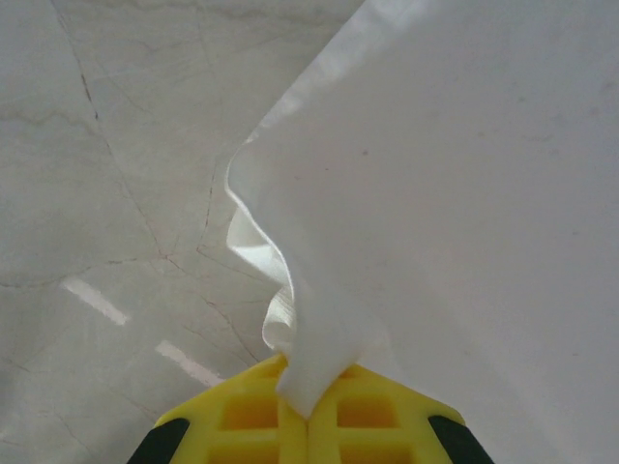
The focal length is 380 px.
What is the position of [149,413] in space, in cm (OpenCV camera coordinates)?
(-6.9, 8.1, 16.9)

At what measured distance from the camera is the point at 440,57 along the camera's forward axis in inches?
6.69

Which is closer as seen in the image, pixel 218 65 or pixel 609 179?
pixel 218 65

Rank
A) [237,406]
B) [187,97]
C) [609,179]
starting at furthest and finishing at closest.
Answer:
[609,179]
[187,97]
[237,406]

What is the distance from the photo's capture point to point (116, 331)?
0.530 ft

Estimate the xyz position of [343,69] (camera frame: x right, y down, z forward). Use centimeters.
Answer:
(1.7, -7.1, 16.3)

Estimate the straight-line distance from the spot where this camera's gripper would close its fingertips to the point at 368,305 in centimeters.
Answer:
9.2

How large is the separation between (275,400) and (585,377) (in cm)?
21.7

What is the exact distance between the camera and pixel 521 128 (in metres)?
0.18

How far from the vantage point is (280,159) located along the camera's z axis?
16.3 centimetres

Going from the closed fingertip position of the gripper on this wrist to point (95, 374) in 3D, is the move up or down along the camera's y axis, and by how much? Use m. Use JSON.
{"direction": "down", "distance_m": 0.026}

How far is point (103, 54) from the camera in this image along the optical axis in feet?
0.48

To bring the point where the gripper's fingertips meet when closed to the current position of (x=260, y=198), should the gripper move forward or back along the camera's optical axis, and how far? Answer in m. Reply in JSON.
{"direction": "forward", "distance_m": 0.072}

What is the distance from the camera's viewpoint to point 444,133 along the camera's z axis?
17.5 centimetres

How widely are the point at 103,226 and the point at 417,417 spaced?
0.14m

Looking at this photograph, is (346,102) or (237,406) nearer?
(237,406)

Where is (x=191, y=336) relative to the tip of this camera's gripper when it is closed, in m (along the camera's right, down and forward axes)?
(-0.050, 0.011, 0.075)

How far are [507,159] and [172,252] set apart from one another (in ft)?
0.53

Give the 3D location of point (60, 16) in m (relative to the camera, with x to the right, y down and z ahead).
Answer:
(-0.092, -0.082, 0.142)

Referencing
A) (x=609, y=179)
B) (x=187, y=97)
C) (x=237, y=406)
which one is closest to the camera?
(x=237, y=406)

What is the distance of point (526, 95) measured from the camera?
0.589 ft

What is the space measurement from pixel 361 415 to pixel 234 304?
10.6 cm

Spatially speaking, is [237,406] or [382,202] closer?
[237,406]

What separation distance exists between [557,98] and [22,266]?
0.25 meters

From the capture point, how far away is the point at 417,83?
17.0cm

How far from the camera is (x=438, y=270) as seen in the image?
0.18 meters

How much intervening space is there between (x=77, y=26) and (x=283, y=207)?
106 mm
